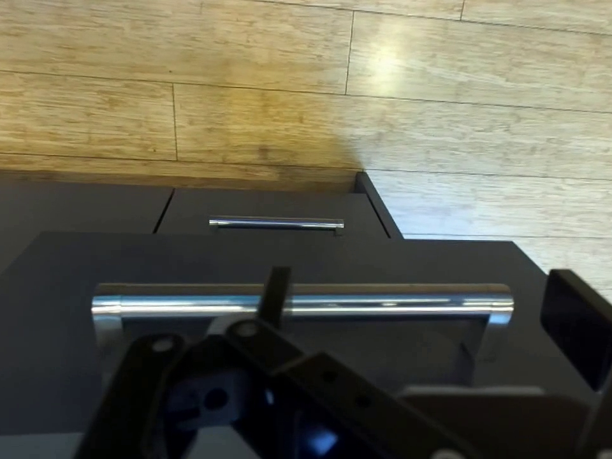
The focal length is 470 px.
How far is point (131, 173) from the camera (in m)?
0.832
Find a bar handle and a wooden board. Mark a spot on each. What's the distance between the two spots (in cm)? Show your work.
Bar handle: pixel (218, 220), depth ≈ 59.5 cm
Wooden board: pixel (434, 59), depth ≈ 80.3 cm
Difference in the image plane ≈ 42.7 cm
Depth difference = 80.3 - 59.5 = 20.8 cm
Straight-line distance = √(difference in the image plane² + depth difference²) = √(42.7² + 20.8²) = 47.5 cm
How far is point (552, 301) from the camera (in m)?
0.154
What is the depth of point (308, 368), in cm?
9.3
